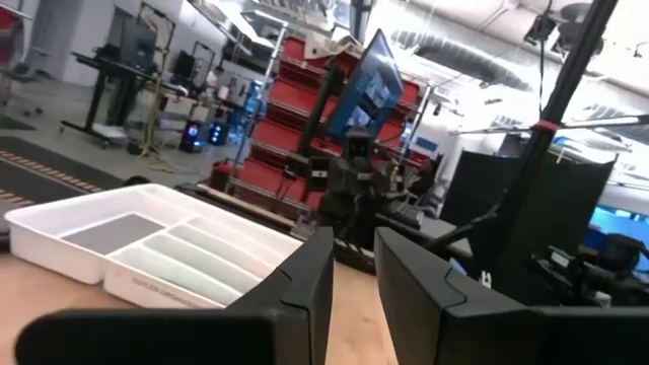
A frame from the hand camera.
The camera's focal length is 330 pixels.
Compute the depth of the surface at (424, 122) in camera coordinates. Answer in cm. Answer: Around 547 centimeters
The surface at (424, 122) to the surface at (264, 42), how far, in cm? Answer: Around 309 centimeters
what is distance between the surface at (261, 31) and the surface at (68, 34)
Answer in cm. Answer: Around 275 centimeters
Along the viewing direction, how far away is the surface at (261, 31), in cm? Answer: Around 568 centimeters
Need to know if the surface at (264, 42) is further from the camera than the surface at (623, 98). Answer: Yes
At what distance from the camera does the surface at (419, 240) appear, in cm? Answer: Around 115 centimeters
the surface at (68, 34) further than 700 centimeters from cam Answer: No
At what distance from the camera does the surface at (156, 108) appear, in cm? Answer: Around 446 centimeters
